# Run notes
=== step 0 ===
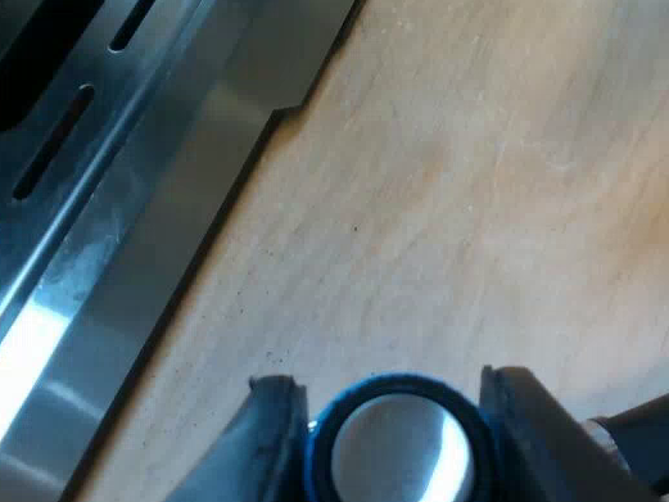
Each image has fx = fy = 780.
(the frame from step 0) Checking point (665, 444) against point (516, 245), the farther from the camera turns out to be point (516, 245).
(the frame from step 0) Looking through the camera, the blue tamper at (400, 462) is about 3.9 inches away.
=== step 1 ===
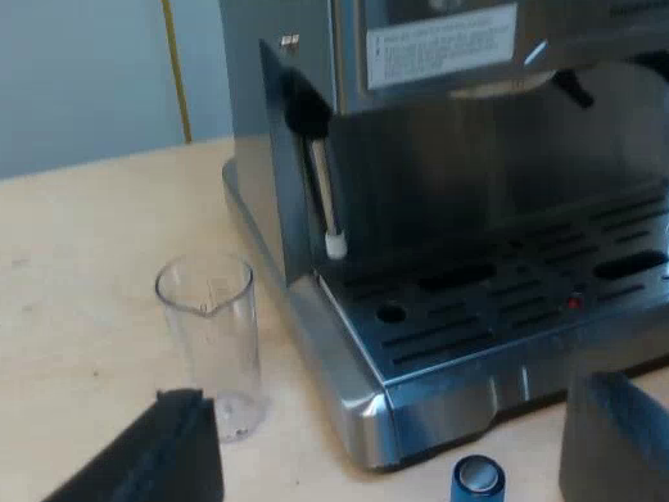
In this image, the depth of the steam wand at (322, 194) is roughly 18.7 inches.
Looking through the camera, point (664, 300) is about 18.9 inches away.
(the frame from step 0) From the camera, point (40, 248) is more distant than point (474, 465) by 3.7 inches.
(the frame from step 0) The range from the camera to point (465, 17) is 10.8 inches.
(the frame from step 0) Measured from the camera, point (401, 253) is 9.5 inches away.
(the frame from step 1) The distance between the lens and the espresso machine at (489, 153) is 20.3 inches.
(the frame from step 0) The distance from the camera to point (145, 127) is 8.1 inches.
